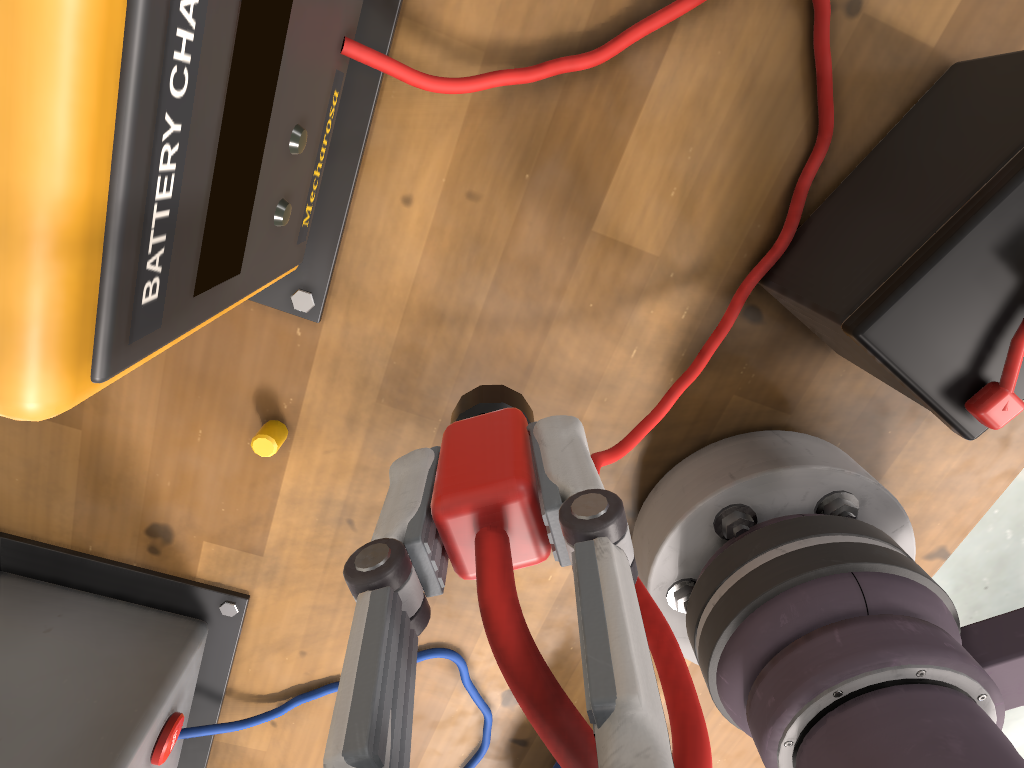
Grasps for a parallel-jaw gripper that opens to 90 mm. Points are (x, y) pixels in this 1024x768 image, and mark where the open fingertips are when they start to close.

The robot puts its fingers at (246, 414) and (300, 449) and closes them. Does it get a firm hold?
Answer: Yes

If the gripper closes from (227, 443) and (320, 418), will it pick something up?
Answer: Yes

